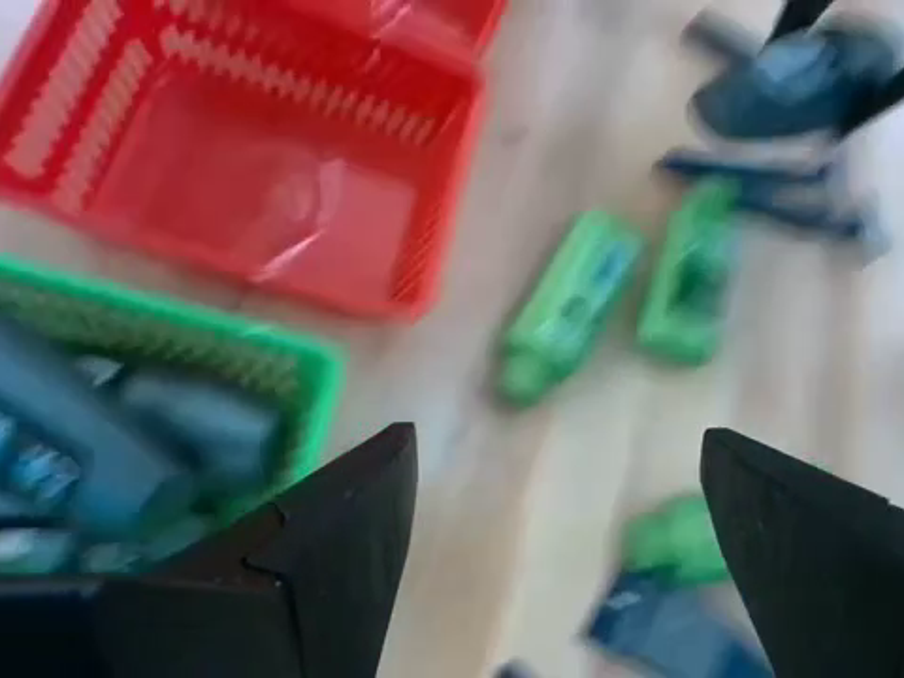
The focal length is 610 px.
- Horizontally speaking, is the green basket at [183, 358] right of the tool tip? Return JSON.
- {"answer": false}
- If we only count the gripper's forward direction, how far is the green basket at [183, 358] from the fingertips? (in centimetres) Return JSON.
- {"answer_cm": 9.9}
